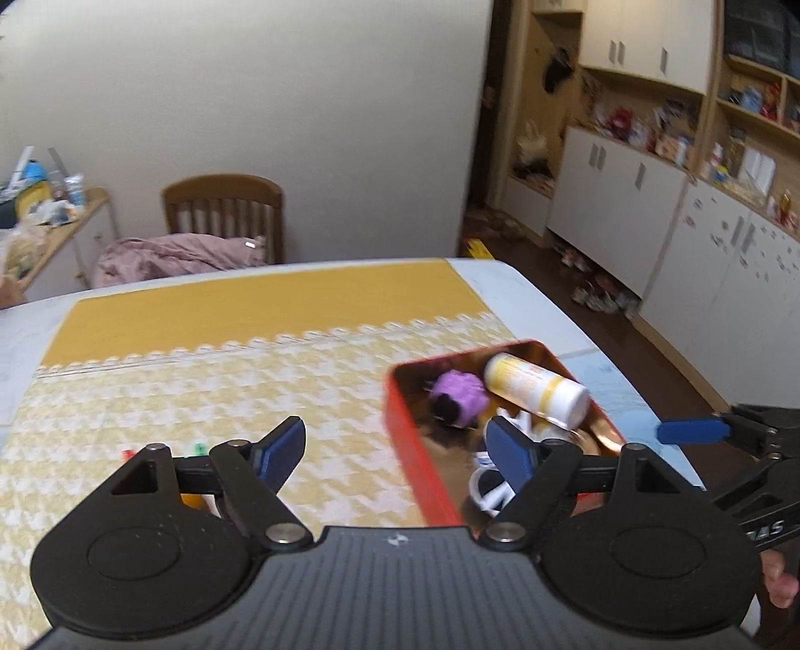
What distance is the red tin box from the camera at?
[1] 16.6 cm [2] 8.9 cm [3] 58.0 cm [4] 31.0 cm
4
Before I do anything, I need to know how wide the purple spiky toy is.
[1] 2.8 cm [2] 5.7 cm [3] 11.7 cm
2
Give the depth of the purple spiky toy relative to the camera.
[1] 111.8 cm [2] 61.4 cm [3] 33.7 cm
3
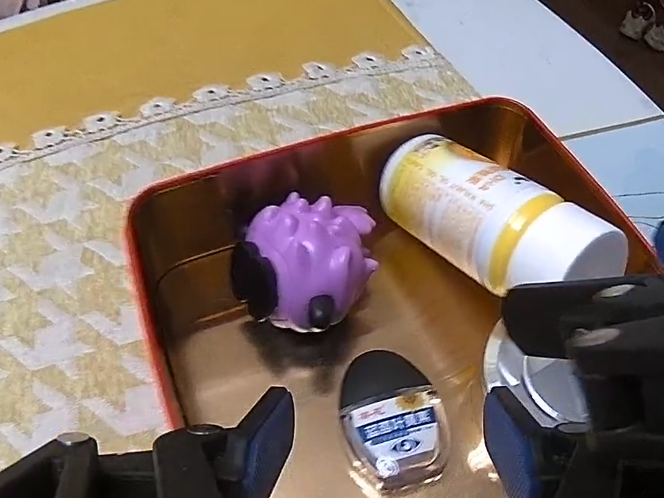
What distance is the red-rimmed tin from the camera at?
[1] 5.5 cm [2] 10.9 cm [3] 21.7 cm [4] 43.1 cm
3
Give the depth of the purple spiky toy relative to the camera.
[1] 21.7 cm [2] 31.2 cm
1
